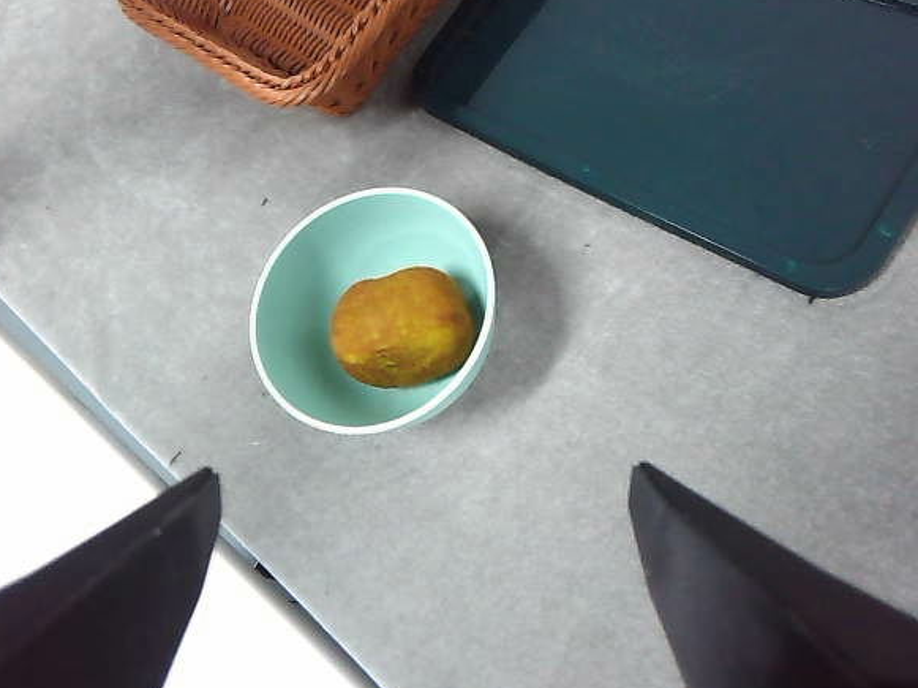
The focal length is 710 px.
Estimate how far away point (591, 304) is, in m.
0.350
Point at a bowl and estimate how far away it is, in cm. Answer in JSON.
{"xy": [372, 233], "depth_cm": 36.0}
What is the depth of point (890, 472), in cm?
28.9
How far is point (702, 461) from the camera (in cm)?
31.2
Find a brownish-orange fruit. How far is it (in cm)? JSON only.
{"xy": [403, 328], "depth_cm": 32.0}
